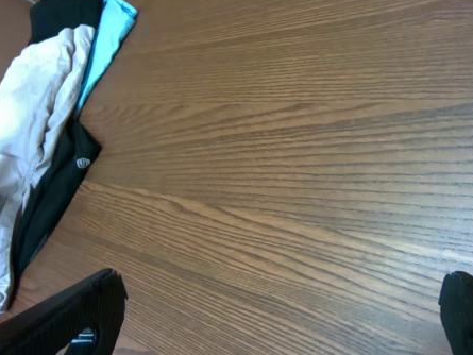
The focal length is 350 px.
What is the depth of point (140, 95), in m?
0.51
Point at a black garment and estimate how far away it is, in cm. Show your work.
Pixel: (78, 149)
Opposite edges: (13, 272), (87, 131)
Size in pixels = √((87 - 13)² + (272 - 131)²) = 159 px
Actual size ≈ 24.5 cm
Distance from the camera = focal length · actual size / size in pixels = 350 · 24.5 / 159 = 53.9 cm
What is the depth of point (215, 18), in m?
0.48
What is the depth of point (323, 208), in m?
0.32
